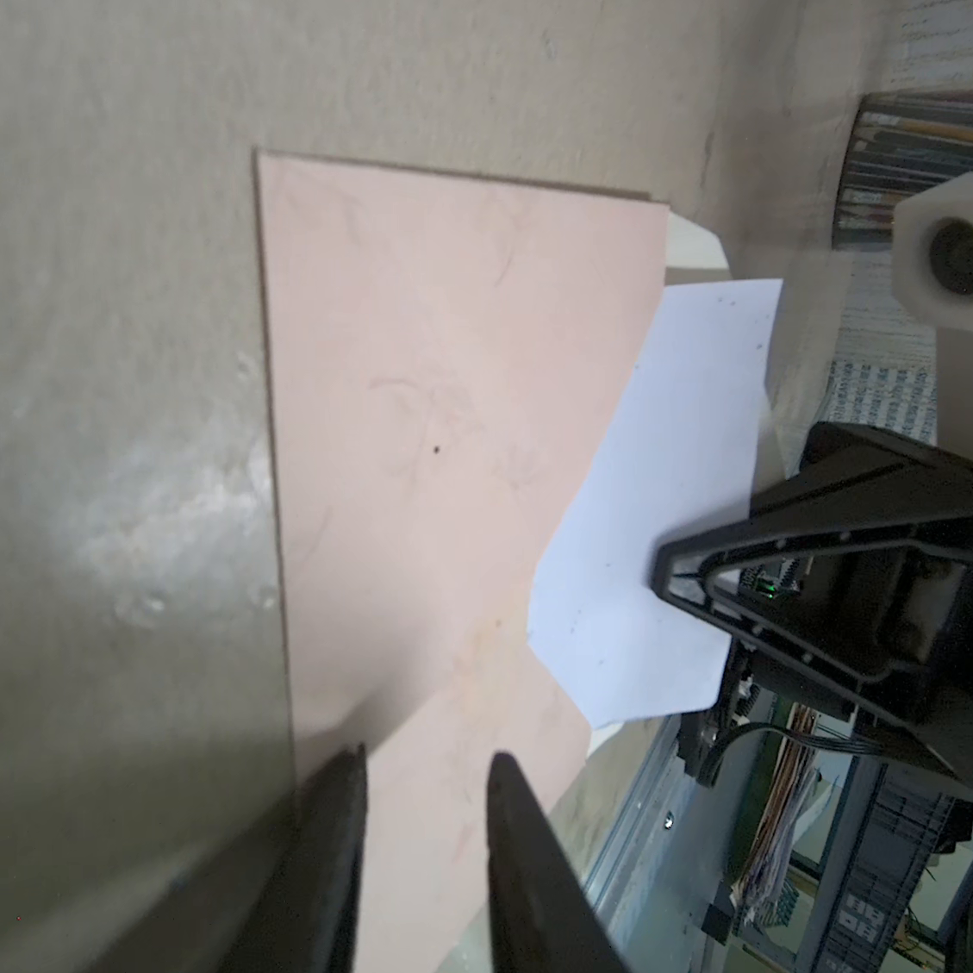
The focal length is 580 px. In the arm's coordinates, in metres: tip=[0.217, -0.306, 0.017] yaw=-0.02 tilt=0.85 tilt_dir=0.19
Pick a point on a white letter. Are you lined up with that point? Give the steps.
White letter: pixel (659, 508)
Spot straight below the gripper: (374, 756)
Offset right in the image: about 0.098 m
Offset up in the image: about 0.016 m
Image right, in the arm's axes = (cos(yaw), sin(yaw)) = (cos(-0.02), sin(-0.02)) = (1.000, -0.020)
Image up, in the arm's axes = (-sin(yaw), cos(yaw)) = (0.020, 1.000)
Move = offset right * image right + offset up * image up = 0.098 * (1.000, -0.020) + 0.016 * (0.020, 1.000) = (0.098, 0.014) m
Target = tip + move = (0.217, -0.306) + (0.098, 0.014) = (0.315, -0.292) m
Distance to move = sqrt(0.098^2 + 0.014^2) = 0.099 m
Lined up (within 0.02 m)? 0.099 >= 0.02, so no
